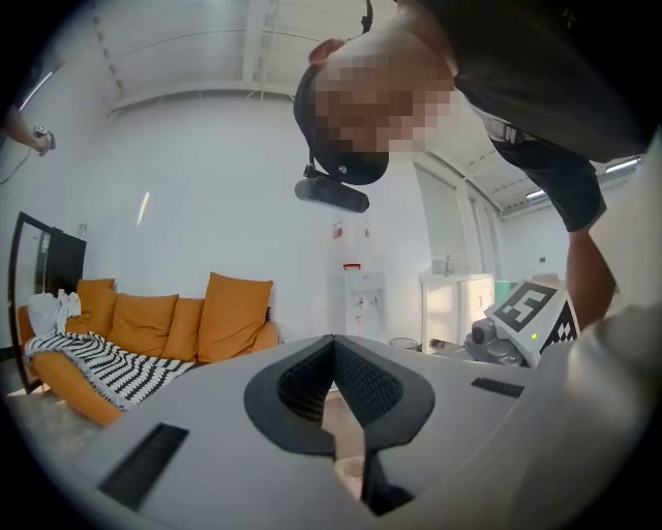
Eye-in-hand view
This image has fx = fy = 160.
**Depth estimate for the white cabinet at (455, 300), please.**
1.27 m.

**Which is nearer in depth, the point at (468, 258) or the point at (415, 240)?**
The point at (415, 240).

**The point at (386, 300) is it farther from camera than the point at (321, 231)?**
Nope.

